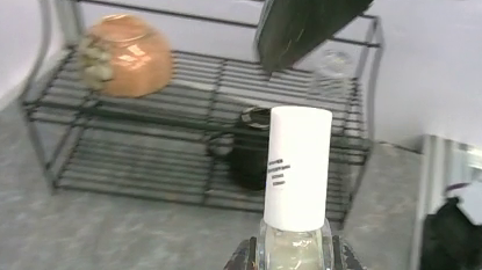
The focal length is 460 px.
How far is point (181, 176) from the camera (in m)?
0.712
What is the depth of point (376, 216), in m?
0.730
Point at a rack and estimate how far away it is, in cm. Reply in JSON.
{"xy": [100, 144], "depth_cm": 72.9}
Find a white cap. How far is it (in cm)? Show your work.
Location: (301, 128)
Edge pixels: (293, 231), (302, 107)
Size in pixels = sqrt((302 - 293)^2 + (231 - 107)^2) = 124 px
Actual size: about 3.1 cm
Depth = focal length * actual size / size in pixels = 460 * 3.1 / 124 = 11.5 cm
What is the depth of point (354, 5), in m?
0.169
